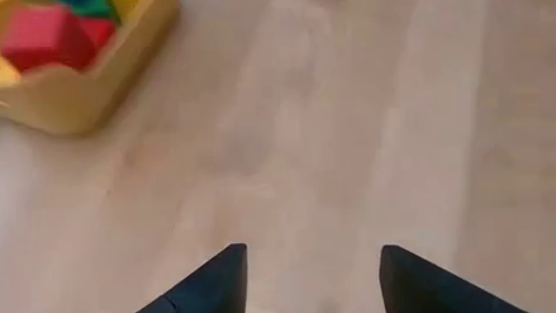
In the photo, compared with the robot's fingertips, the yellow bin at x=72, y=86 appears higher.
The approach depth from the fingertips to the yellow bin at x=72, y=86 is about 0.121 m.
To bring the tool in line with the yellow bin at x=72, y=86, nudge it left.
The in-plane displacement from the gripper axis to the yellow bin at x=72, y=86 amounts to 0.117 m left and 0.037 m up.
